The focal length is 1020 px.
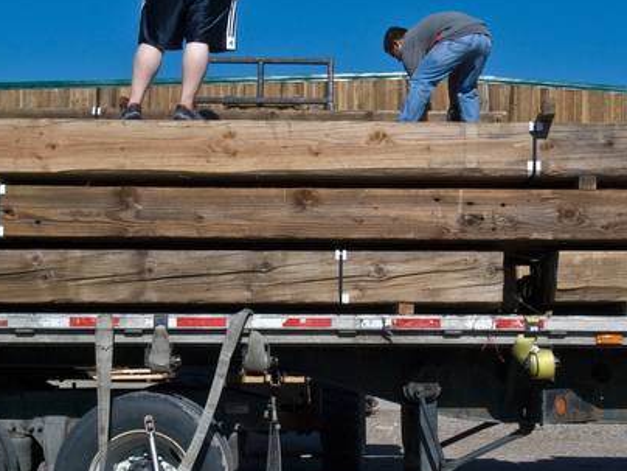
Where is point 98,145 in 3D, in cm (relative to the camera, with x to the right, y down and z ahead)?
(-118, -49, 572)

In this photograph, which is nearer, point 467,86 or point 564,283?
point 564,283

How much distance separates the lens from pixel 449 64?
6656mm

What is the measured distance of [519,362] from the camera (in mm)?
5720

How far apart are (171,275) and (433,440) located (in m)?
1.81

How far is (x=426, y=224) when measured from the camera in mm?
5657

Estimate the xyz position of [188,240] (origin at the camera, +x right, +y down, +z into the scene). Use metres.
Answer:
(-0.70, 0.03, 5.81)

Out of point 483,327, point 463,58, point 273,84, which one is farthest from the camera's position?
point 273,84

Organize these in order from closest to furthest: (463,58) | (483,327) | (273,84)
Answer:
(483,327) < (463,58) < (273,84)

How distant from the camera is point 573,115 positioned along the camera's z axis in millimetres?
14411

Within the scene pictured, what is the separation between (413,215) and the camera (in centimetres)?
566

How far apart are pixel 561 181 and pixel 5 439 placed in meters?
3.47

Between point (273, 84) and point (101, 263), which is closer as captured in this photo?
point (101, 263)

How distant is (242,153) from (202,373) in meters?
1.37

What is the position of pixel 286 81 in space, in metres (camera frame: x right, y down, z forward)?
(-0.39, -2.20, 14.83)

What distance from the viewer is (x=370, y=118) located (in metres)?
6.94

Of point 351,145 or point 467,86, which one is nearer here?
point 351,145

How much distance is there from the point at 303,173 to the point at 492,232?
1.10 metres

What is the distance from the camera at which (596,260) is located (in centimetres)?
567

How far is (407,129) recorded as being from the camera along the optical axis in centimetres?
571

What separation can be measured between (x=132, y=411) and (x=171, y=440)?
274 mm

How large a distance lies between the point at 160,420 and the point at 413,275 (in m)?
1.62

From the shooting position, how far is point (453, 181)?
5.76 metres
